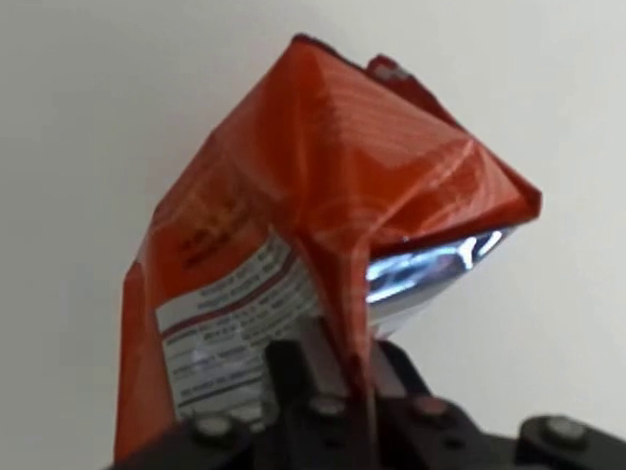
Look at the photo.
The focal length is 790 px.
[request] What's the depth to the point at (219, 429)?
[reply] approximately 0.117 m
[request] how far is the point at (188, 67) from the point at (219, 429) in real life
[reply] approximately 0.144 m
[request] Depth to the point at (188, 67), please.
[reply] approximately 0.235 m
[request] Report the depth value at the point at (333, 461).
[reply] approximately 0.114 m
[request] Work out how far the point at (277, 54) is from the camera's viewpoint.
[reply] approximately 0.235 m
[request] What's the distance from my viewpoint to the point at (341, 261)?
[reply] approximately 0.148 m
